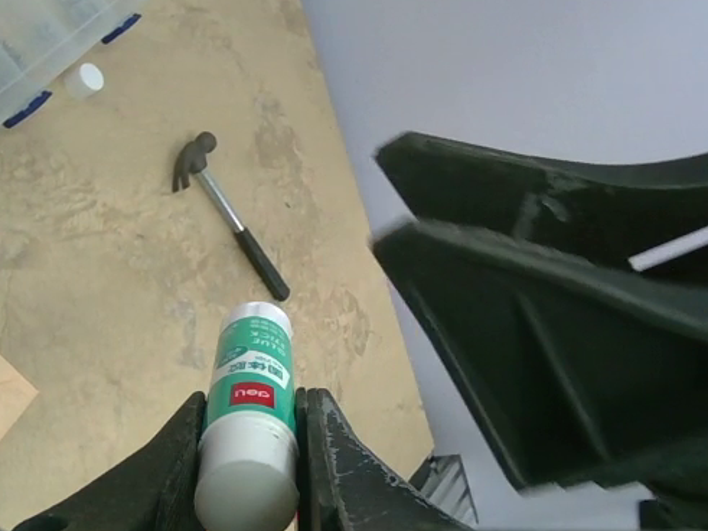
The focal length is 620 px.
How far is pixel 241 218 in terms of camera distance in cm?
56.9

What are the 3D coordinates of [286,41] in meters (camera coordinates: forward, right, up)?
(0.709, -0.078, 0.253)

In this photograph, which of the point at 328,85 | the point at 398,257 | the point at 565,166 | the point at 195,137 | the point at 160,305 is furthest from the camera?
the point at 328,85

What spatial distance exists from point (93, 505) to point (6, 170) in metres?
0.367

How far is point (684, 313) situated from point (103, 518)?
0.130 m

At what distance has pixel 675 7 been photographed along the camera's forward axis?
24.90 inches

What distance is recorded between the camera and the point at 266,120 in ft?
2.097

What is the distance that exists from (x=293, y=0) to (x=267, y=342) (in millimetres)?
688

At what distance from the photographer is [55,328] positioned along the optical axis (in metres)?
0.381

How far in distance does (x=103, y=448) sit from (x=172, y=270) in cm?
14.8

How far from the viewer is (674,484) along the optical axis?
20.0 centimetres

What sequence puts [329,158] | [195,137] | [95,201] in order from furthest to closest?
[329,158] > [195,137] > [95,201]

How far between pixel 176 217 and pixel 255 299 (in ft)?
0.362

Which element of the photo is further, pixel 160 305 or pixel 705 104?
pixel 705 104

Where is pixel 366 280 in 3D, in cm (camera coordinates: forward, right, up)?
(74.6, 1.4, -1.9)

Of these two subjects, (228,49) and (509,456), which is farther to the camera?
(228,49)

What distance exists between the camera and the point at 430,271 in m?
0.151

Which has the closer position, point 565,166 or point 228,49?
point 565,166

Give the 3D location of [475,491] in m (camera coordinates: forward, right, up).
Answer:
(0.842, 0.163, -0.307)

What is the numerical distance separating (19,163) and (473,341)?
1.132ft

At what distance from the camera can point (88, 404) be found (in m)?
0.389

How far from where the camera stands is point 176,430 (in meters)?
0.106

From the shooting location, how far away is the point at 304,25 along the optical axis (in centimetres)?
75.7
